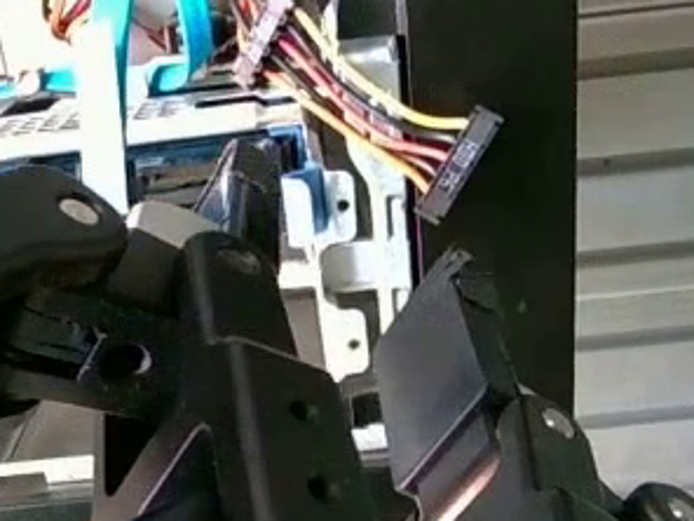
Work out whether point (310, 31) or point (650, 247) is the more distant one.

Point (650, 247) is further away.

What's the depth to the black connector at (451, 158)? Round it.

It's about 0.19 m away.

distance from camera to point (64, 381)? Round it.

About 0.11 m.

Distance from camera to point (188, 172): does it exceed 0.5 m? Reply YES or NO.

NO

